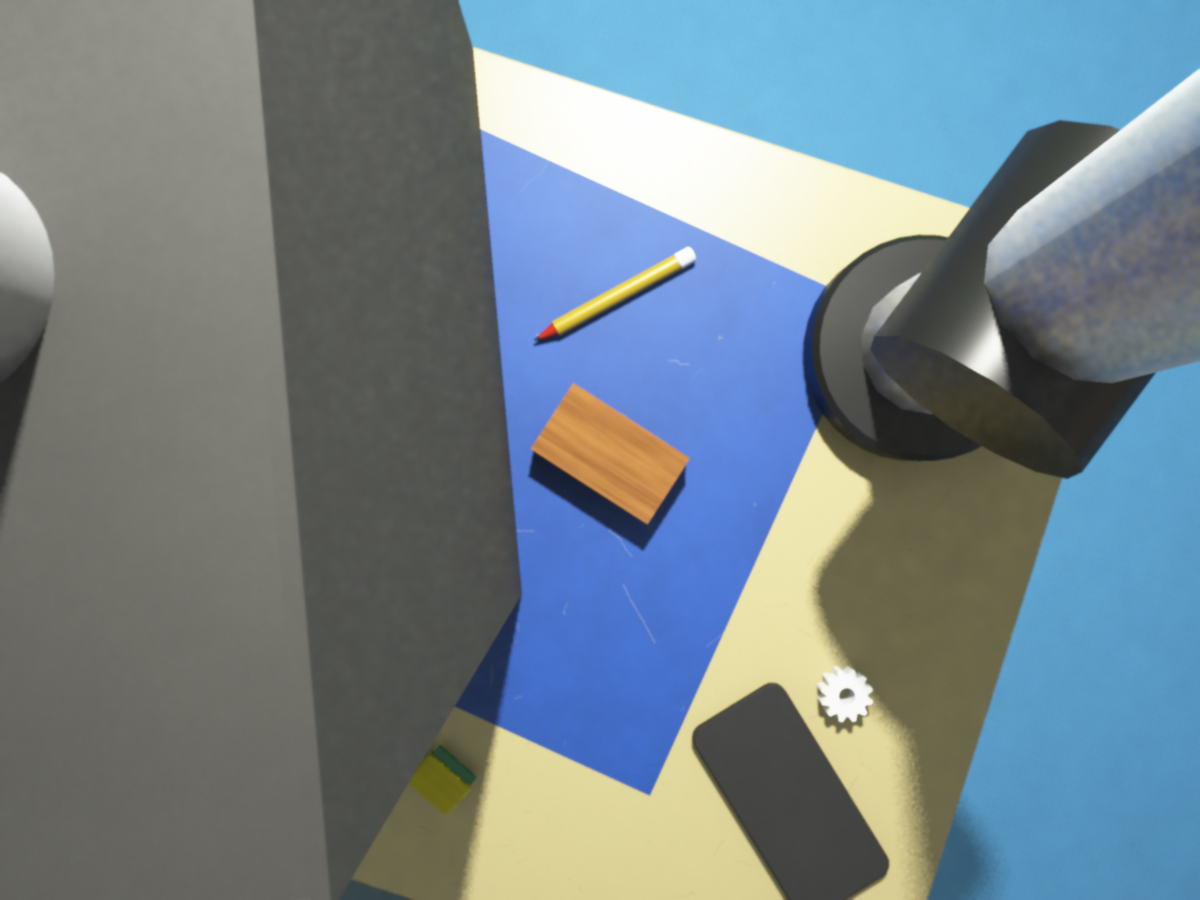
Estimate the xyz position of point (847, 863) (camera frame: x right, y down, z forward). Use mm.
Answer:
(158, 263, 638)

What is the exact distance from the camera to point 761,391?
649mm

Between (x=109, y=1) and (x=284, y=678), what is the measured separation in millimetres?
133

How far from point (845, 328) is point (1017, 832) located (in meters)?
1.041

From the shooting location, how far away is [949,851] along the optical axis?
1.361m

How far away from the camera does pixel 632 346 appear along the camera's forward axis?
2.132ft

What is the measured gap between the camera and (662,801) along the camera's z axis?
646mm

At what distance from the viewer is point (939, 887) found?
1.361m

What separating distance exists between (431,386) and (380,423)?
0.301ft

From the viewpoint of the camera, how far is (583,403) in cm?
62.1

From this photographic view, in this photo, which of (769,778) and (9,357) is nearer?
(9,357)

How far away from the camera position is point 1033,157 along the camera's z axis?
16.85 inches

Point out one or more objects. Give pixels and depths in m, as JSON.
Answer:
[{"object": "pen", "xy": [619, 293], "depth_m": 0.640}, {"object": "block", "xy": [610, 453], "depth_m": 0.621}]

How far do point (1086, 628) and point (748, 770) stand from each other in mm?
923

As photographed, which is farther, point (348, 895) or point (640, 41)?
point (640, 41)

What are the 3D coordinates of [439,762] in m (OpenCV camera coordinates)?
(-0.102, 0.198, 0.636)

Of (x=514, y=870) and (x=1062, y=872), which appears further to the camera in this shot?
(x=1062, y=872)

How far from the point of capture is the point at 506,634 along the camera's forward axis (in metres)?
0.647
